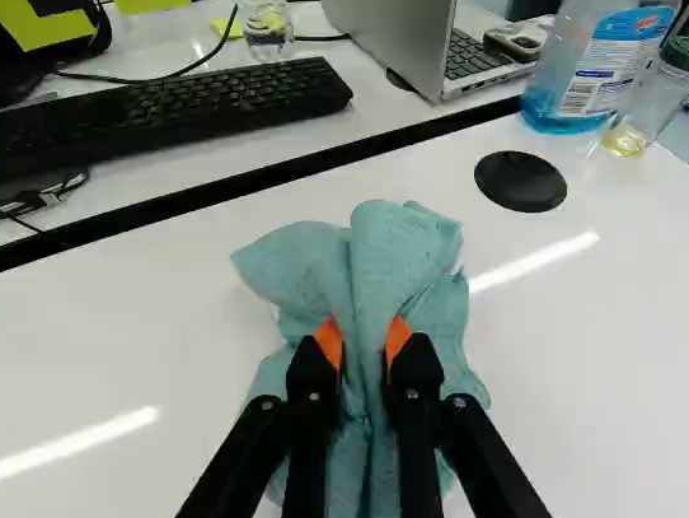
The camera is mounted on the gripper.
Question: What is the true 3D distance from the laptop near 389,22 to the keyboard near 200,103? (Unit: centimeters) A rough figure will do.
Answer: about 24 centimeters

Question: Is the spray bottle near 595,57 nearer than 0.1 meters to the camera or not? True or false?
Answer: false

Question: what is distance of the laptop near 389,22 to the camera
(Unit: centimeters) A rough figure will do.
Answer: about 37 centimeters

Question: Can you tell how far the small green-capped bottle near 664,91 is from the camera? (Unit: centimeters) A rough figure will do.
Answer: about 26 centimeters

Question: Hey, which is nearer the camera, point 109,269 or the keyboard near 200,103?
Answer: point 109,269

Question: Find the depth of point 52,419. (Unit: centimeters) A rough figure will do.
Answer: about 20 centimeters

